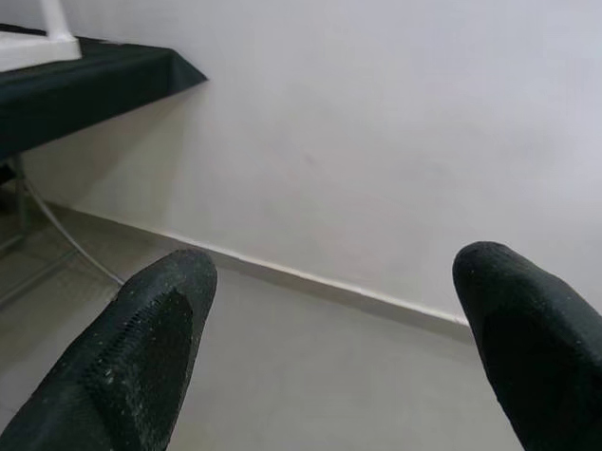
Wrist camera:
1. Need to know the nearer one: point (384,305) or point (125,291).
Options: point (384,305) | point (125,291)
point (125,291)
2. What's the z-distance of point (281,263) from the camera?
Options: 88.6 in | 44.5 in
44.5 in
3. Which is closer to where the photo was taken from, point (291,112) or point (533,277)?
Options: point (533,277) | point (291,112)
point (533,277)
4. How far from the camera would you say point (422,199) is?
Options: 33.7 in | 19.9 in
33.7 in
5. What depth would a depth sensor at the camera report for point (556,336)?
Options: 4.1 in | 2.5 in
2.5 in
